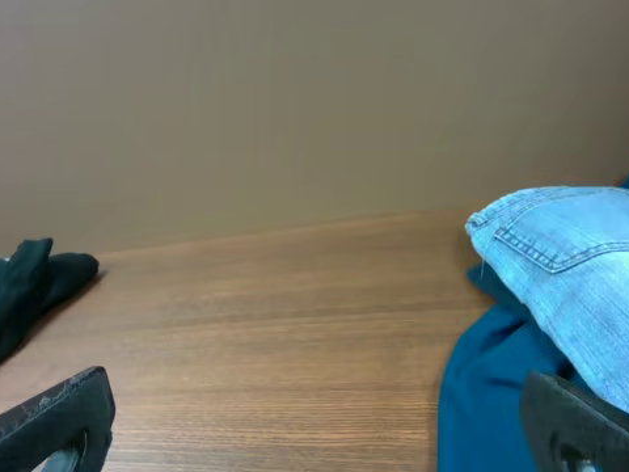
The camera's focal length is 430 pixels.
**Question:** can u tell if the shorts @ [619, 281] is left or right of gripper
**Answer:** Right

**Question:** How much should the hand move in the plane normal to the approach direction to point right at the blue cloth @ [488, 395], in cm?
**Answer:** Right by 10.7 cm / down by 14.3 cm

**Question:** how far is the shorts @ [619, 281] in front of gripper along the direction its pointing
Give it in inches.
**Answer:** Roughly 6.8 in

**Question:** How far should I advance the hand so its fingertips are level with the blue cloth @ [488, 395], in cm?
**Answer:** Roughly 14.1 cm

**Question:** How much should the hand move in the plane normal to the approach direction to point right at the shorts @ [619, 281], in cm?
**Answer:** Right by 19.4 cm / down by 7.4 cm

